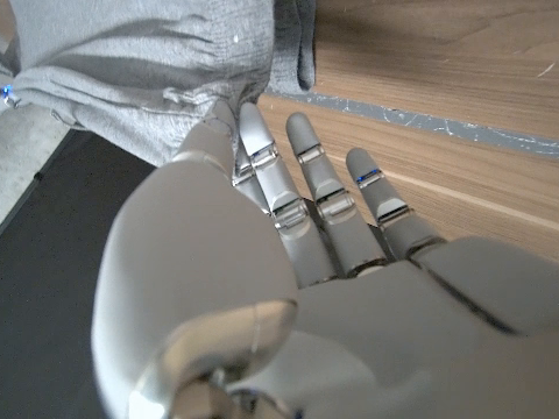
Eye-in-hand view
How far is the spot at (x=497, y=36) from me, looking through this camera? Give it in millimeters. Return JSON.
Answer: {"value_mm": 200}
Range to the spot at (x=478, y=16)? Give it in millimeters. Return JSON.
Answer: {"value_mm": 195}
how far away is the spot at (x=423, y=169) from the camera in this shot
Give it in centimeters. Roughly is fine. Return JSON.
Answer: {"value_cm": 34}
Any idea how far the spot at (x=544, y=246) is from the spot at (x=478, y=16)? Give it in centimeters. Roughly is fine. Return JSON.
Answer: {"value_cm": 29}
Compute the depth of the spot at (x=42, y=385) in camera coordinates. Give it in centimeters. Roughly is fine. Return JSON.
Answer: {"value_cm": 49}
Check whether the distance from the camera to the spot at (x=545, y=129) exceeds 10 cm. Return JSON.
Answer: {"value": true}
